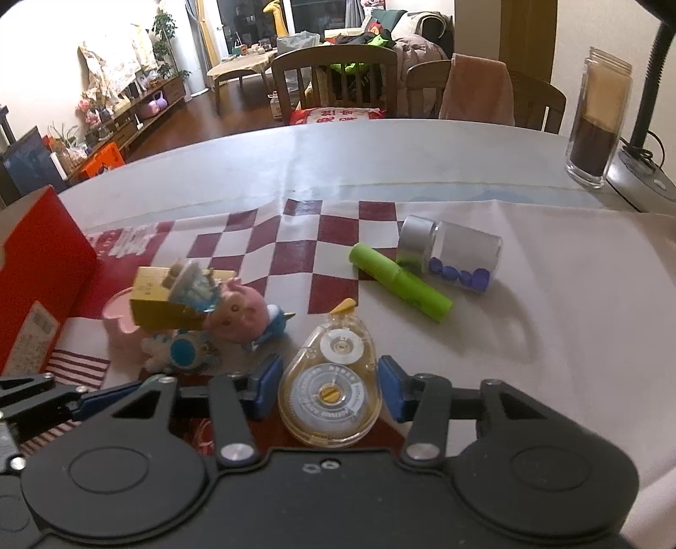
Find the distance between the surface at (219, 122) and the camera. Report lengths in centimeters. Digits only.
258.2
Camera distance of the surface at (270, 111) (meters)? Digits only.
2.542
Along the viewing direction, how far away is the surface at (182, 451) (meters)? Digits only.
0.054
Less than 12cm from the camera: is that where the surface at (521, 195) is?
No
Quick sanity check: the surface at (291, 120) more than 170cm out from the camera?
No
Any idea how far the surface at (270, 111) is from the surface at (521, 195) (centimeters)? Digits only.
284.2
